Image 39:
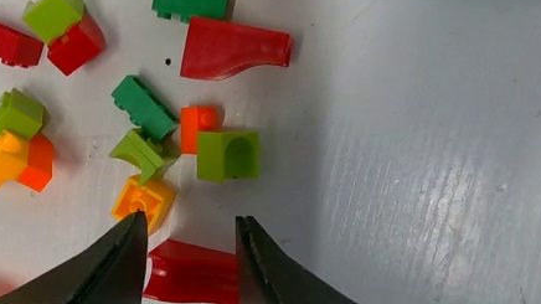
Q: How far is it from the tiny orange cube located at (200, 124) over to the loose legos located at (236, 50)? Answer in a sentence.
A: The tiny orange cube located at (200, 124) and the loose legos located at (236, 50) sit about 0.027 m from each other.
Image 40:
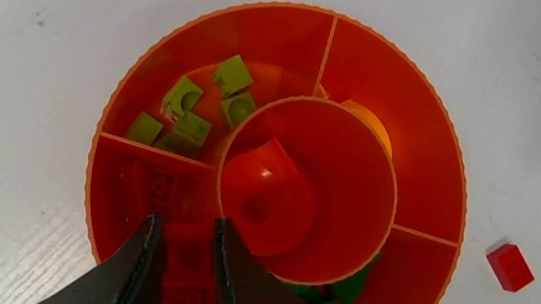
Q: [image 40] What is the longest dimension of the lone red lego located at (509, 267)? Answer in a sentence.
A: The overall length of the lone red lego located at (509, 267) works out to 0.029 m.
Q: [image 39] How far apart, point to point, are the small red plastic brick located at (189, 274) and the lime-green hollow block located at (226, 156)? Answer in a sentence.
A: The vector from the small red plastic brick located at (189, 274) to the lime-green hollow block located at (226, 156) has a length of 0.042 m.
